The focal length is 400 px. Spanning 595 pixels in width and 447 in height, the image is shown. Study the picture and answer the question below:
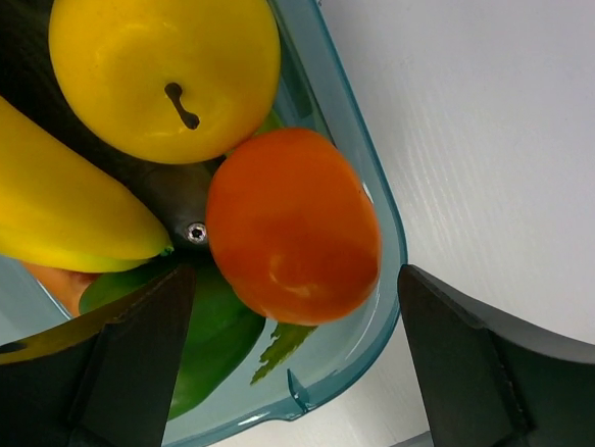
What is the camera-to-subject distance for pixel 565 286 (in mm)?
262

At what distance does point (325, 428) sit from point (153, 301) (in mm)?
234

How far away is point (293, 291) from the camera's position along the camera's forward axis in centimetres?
14.4

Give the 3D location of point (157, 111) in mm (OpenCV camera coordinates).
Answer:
(-46, -37, 131)

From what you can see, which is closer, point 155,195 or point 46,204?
point 46,204

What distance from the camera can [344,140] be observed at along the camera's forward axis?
154 millimetres

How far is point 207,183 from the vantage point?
0.193 meters

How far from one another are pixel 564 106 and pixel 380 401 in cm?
22.6

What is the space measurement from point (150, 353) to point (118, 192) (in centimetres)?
7.3

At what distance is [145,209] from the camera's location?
16.5cm

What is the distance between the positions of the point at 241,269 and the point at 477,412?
9.1cm

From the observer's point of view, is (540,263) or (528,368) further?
(540,263)

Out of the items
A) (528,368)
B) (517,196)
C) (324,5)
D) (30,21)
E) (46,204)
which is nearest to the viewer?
(528,368)

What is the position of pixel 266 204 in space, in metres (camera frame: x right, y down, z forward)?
(-0.011, -0.007, 0.140)

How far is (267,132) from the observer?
0.500 feet

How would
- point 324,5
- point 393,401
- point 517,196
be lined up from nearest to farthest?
point 324,5
point 517,196
point 393,401

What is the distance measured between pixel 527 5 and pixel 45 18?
245 mm

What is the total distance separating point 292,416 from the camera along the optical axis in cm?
19.0

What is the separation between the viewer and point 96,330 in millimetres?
86

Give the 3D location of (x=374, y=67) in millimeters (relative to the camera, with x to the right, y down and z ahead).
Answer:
(43, -88, 224)

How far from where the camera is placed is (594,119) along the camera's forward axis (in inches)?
9.12

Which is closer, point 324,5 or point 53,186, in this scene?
point 53,186

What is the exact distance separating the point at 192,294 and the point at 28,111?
124 millimetres
